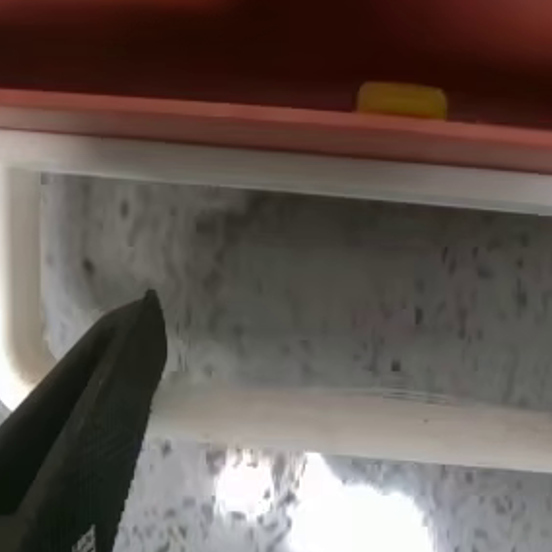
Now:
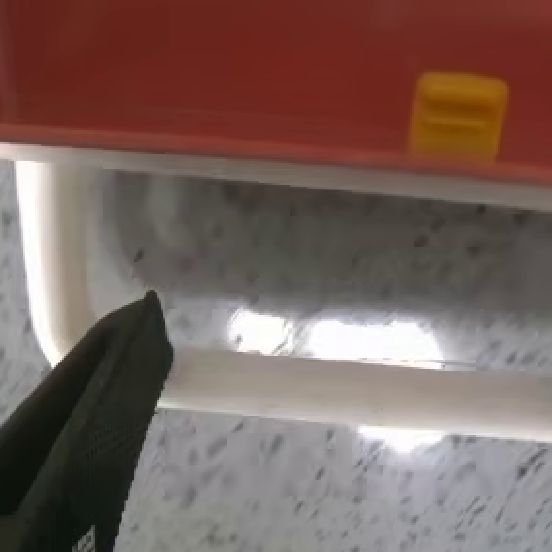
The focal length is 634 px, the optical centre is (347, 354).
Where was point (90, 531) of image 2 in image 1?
on the gripper
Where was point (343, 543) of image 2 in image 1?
out of view
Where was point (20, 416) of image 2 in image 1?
on the gripper
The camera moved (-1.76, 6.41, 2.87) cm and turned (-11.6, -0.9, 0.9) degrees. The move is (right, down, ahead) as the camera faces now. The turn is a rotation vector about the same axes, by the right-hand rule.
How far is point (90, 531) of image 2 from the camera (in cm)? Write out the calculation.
Same point in image 1: it moves with the camera, so can't triangulate
Depth ≈ 9.0 cm
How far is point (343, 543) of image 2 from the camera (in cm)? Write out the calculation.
Same point in image 1: out of view, so can't triangulate
Depth ≈ 19.0 cm
